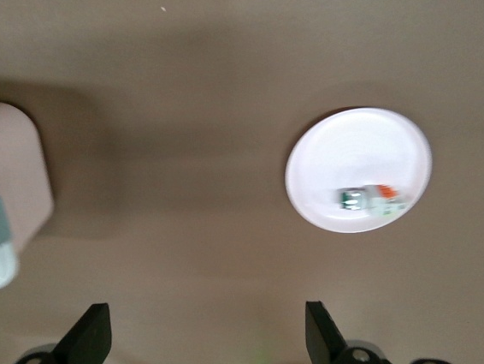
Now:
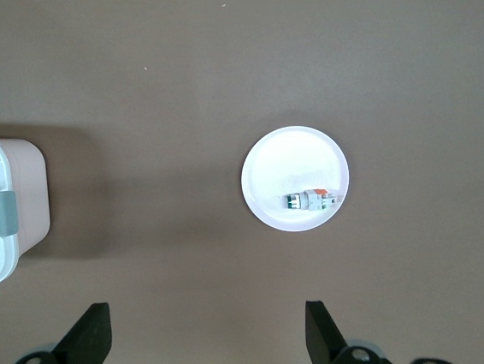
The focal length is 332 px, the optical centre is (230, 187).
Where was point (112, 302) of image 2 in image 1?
[129, 280]
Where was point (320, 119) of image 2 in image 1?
[404, 96]
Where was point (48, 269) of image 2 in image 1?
[56, 244]
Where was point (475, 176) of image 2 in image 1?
out of view
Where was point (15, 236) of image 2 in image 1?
[8, 244]
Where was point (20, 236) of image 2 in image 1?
[16, 236]
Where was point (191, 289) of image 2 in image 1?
[216, 275]
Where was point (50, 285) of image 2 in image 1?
[61, 259]
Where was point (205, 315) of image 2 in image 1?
[230, 299]
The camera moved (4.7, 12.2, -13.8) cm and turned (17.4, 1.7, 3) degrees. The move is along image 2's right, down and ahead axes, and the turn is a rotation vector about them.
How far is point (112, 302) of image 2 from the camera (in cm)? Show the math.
In image 1: (129, 280)
Lens distortion: small
With the camera's turn undone = (129, 280) rotated by (-17.4, -1.7, -3) degrees = (110, 411)
Disparity in y = 411 - 302 = 109 px
Pixels from centre = 411 - 187 = 224 px
Depth = (focal length * move down - pixels from centre * move ahead) / disparity = (332 * 12.2 - 224 * (-13.8)) / 109 = (4050.4 - (-3091.2)) / 109 = 7141.6 / 109 = 65.5 cm
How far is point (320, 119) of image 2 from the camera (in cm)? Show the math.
In image 1: (404, 96)
Lens distortion: small
With the camera's turn undone = (404, 96) rotated by (-17.4, -1.7, -3) degrees = (383, 191)
Disparity in y = 191 - 119 = 72 px
Pixels from centre = 191 - 187 = 4 px
Depth = (focal length * move down - pixels from centre * move ahead) / disparity = (332 * 12.2 - 4 * (-13.8)) / 72 = (4050.4 - (-55.2)) / 72 = 4105.6 / 72 = 57.0 cm
